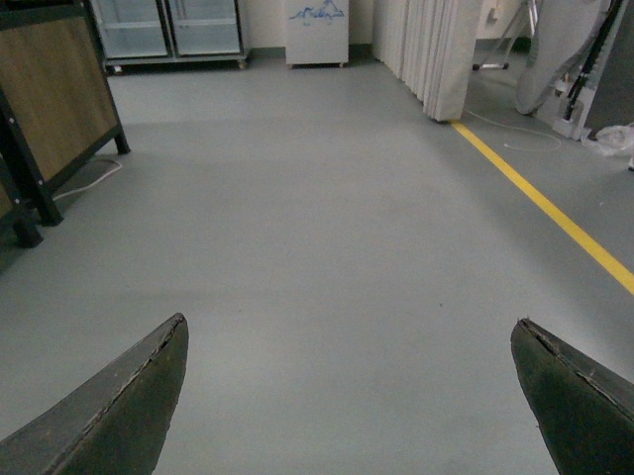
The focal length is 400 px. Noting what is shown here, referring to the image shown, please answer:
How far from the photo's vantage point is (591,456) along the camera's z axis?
7.4cm

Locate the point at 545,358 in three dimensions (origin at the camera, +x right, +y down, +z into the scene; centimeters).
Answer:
(5.0, 2.6, 8.6)

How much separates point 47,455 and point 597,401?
0.306ft

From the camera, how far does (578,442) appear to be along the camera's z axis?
0.08m

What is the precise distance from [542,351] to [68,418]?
0.309 ft

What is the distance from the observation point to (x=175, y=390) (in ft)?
0.30

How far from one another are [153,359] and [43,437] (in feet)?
0.07

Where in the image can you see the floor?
[327,198]

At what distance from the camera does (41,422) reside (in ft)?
0.21

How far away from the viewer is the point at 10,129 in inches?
46.88

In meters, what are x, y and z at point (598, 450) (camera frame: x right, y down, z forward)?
(0.052, 0.039, 0.073)

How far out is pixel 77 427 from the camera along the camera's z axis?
0.208 feet

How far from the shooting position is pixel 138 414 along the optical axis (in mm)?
76

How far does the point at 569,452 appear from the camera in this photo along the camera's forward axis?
0.08m
